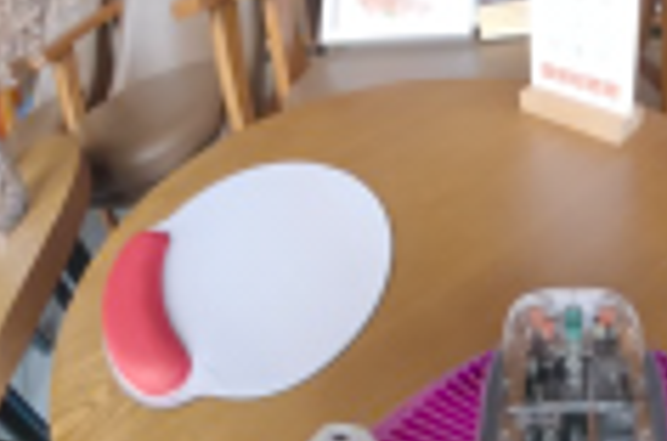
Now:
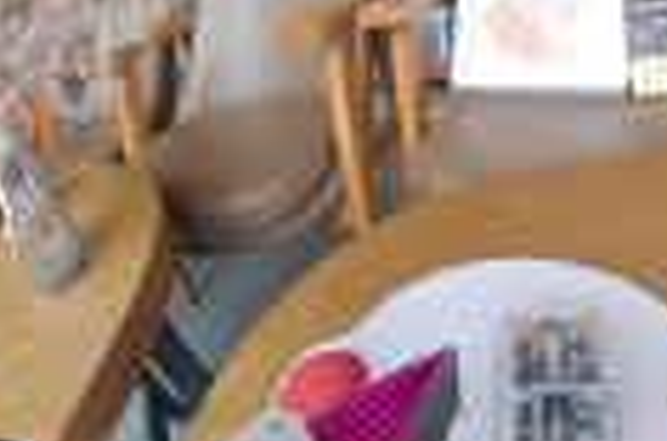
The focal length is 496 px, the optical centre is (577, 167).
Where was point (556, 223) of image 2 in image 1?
[324, 137]
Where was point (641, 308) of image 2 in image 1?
[354, 195]
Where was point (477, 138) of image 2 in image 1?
[330, 85]
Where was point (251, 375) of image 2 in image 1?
[110, 256]
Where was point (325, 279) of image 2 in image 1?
[165, 189]
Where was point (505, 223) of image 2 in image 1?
[289, 140]
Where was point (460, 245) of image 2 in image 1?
[253, 158]
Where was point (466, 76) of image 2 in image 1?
[334, 32]
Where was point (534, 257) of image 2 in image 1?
[297, 162]
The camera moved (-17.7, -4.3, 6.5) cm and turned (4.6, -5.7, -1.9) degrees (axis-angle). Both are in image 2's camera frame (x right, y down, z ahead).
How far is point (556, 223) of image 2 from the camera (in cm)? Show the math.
In image 1: (324, 137)
Lens distortion: too large to triangulate
Depth by eye ≈ 38.0 cm
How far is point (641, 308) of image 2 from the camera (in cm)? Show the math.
In image 1: (354, 195)
Lens distortion: too large to triangulate
Depth by eye ≈ 30.4 cm
